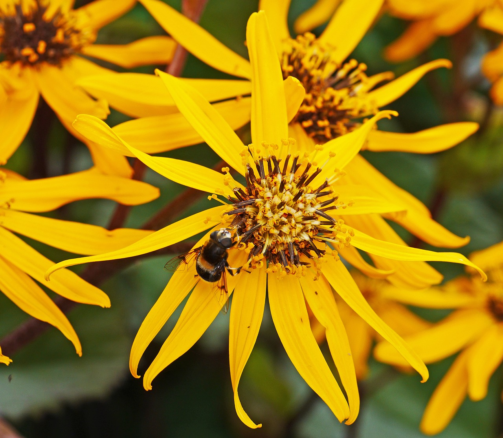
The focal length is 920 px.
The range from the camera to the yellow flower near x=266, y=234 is 19.7 cm.
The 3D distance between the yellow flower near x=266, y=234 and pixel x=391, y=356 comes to 6.1 cm.
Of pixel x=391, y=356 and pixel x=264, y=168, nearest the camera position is pixel x=264, y=168.
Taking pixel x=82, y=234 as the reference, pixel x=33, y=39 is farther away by 2.9 cm.
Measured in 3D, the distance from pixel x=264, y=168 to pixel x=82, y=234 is 4.1 cm.
